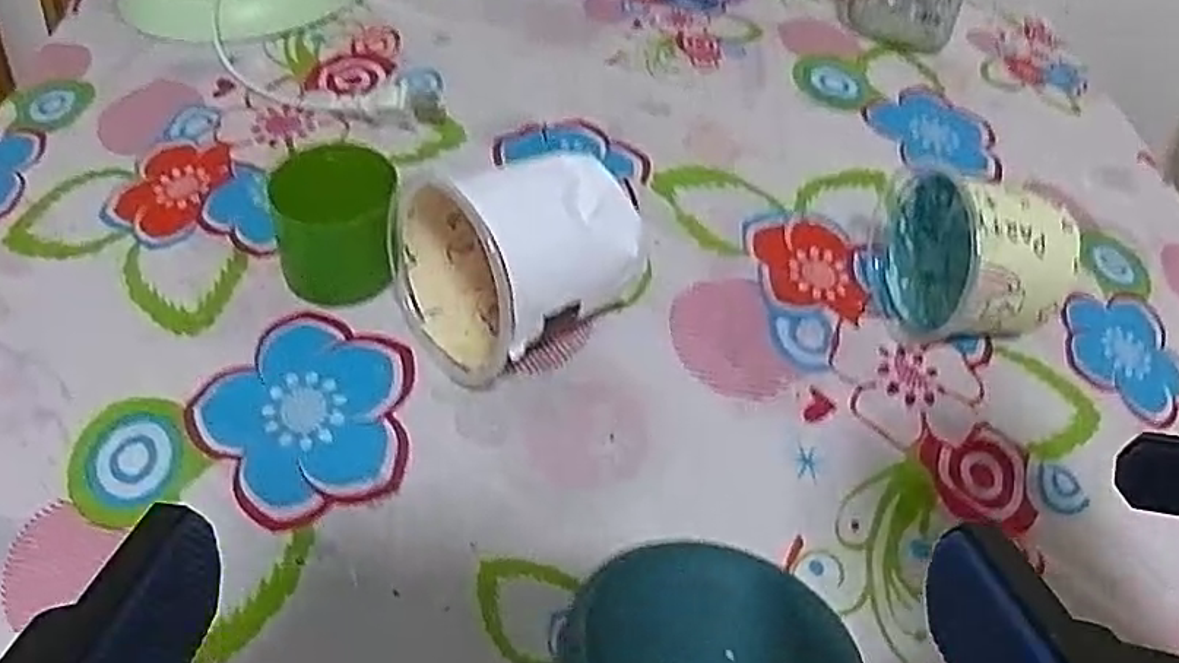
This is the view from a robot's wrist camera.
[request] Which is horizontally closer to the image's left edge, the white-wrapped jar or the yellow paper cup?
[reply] The white-wrapped jar.
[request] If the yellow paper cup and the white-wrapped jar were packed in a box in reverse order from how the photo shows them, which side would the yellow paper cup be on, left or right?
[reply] Left.
